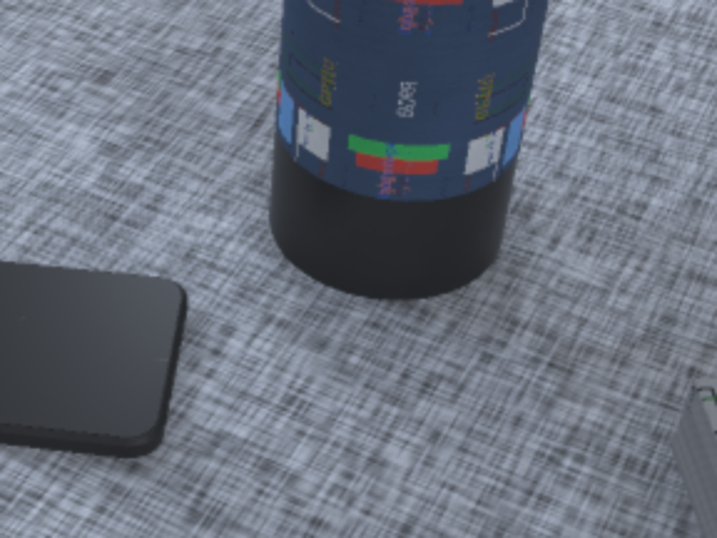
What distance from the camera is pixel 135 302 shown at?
19.41 inches

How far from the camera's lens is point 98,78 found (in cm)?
59.2

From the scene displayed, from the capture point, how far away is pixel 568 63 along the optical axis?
62.2 centimetres

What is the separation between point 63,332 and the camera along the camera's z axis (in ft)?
1.577

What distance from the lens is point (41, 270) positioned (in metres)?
0.500

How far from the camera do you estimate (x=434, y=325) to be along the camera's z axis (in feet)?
1.672

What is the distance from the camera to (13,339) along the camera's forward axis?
1.563ft

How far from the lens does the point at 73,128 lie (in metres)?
0.569
